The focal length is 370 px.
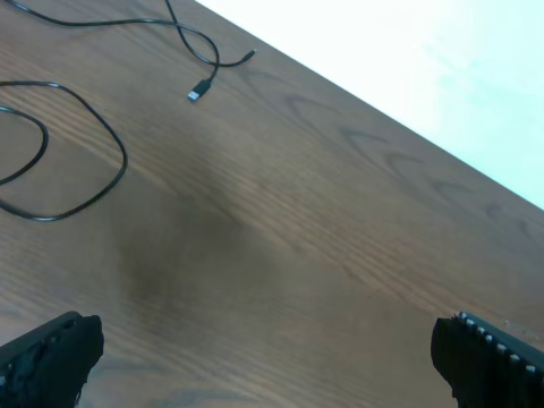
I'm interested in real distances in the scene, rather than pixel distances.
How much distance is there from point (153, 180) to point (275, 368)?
0.258 meters

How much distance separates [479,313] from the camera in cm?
57.7

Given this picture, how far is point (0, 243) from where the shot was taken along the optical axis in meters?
0.346

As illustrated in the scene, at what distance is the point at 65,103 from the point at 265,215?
0.278 meters

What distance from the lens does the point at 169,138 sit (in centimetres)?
47.4

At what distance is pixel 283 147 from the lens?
54.9 centimetres

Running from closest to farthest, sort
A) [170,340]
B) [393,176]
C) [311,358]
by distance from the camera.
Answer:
[170,340] → [311,358] → [393,176]

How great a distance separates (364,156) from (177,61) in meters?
0.330

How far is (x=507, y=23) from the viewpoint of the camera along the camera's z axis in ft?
1.713

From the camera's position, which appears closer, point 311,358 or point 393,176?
point 311,358

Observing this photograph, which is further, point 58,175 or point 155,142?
point 155,142

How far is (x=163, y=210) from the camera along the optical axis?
1.409 feet

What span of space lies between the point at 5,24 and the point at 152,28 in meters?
0.182

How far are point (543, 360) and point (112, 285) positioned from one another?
1.229 ft

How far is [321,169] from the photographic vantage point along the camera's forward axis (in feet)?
1.847

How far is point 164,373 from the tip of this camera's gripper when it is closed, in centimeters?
31.3

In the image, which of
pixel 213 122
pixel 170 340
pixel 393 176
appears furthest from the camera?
pixel 393 176

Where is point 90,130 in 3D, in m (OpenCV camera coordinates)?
(-0.215, -0.086, 0.433)

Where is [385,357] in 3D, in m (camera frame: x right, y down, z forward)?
(0.146, 0.198, 0.472)

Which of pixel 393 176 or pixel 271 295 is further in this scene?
pixel 393 176

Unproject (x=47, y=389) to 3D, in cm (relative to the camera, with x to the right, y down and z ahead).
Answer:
(-5.0, 4.1, 8.1)

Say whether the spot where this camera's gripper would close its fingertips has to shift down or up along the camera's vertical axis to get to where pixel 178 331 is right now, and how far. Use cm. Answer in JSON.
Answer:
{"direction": "down", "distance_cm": 9.9}

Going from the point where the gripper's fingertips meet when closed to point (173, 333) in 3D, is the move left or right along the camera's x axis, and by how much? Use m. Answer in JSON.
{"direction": "left", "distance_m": 0.100}

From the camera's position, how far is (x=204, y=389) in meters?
0.367

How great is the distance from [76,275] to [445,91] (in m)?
0.618

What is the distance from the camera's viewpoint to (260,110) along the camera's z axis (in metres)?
0.562

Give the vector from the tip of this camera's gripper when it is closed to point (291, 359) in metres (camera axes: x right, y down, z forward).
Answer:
(0.024, 0.144, 0.323)
